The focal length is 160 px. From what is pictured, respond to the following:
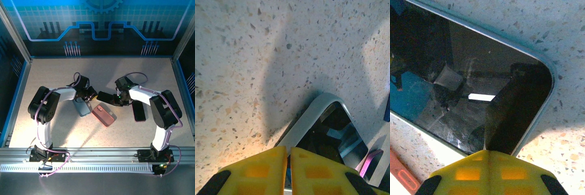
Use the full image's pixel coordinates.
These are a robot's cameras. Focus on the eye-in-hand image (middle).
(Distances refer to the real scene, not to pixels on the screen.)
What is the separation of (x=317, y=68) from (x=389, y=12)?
10.5 centimetres

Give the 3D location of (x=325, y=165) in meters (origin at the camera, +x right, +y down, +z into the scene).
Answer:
(0.014, 0.030, 0.069)

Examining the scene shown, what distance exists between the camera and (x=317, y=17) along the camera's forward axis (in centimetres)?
8.9

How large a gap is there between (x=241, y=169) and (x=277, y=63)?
5.2cm

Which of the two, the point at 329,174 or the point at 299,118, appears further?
the point at 299,118

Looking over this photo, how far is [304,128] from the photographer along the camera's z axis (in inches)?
3.92

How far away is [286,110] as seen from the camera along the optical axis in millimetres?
98

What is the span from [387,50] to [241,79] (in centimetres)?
17.5

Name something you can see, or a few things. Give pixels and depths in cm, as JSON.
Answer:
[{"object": "table", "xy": [215, 60], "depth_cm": 6.0}]

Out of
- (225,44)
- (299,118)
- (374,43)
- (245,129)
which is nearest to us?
(225,44)

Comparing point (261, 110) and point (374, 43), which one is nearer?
point (261, 110)

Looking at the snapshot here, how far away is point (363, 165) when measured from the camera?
0.925 feet

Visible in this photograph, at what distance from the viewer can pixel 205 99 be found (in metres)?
0.062

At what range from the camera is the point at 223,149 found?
76mm

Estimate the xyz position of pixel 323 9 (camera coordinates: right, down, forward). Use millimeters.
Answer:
(18, -51, 91)

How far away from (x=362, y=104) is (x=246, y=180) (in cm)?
16.2

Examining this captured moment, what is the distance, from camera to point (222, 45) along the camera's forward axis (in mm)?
60

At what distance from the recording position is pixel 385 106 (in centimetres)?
25.5
